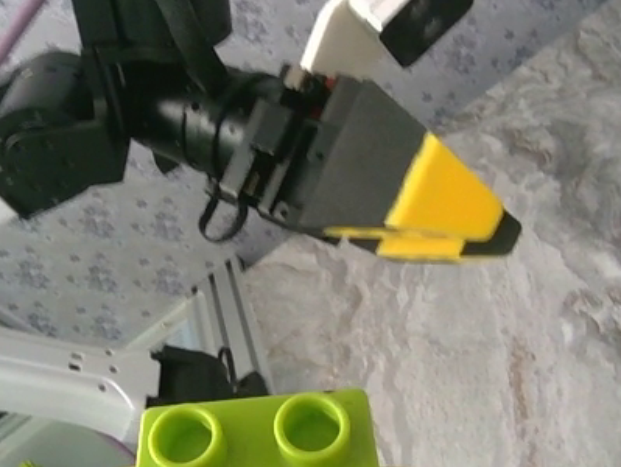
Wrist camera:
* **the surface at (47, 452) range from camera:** 76.6 centimeters
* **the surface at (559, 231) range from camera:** 54.6 centimeters
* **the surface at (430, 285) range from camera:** 59.0 centimeters
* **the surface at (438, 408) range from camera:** 49.9 centimeters
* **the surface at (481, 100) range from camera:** 72.5 centimeters
